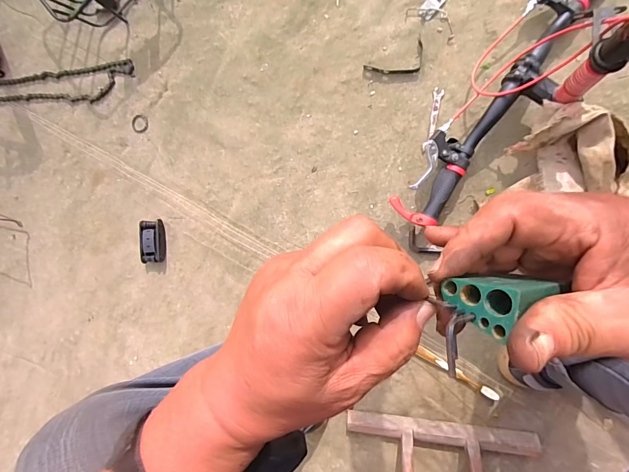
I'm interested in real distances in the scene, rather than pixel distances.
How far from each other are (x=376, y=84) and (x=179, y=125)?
0.40 m

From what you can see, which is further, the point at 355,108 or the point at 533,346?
the point at 355,108

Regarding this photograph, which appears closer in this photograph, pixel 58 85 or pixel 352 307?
pixel 352 307

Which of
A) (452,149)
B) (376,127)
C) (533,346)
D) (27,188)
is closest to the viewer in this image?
(533,346)

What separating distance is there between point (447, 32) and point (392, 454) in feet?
2.56

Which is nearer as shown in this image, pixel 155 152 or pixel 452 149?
pixel 452 149

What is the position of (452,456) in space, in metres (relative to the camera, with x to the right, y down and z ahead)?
(0.253, 0.404, 0.669)

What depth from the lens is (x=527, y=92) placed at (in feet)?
1.90

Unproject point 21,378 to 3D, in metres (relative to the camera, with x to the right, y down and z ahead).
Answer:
(-0.655, 0.317, 0.787)

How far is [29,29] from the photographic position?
2.391 ft

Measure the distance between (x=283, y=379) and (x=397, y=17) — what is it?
70.4 centimetres

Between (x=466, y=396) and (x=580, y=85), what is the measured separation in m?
0.53

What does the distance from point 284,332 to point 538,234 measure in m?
0.12

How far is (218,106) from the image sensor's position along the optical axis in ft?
2.33

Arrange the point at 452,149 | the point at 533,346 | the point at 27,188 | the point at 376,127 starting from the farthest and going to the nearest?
the point at 27,188
the point at 376,127
the point at 452,149
the point at 533,346

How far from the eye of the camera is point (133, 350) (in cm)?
75.2

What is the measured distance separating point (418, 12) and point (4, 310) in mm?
1045

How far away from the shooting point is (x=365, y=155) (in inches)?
26.80

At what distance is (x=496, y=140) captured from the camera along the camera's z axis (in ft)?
2.12

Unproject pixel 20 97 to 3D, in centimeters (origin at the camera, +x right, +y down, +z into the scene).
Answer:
(-61.1, -28.8, 73.2)

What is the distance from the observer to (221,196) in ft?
2.35

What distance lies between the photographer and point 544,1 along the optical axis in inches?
23.77

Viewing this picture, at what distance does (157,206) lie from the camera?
72.7 cm
